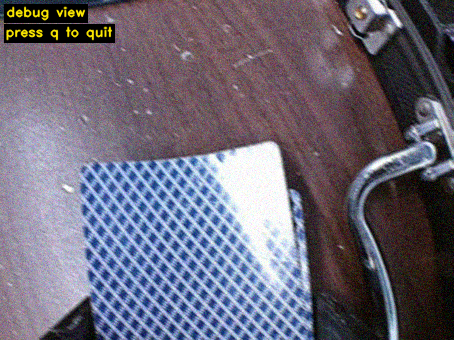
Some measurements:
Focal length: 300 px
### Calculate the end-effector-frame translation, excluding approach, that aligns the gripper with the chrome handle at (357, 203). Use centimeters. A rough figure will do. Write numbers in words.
right: five centimetres / up: three centimetres

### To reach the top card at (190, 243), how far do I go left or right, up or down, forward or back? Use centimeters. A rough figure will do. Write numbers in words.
left: zero centimetres / up: three centimetres / back: zero centimetres

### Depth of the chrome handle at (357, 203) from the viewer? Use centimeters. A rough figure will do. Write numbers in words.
nine centimetres

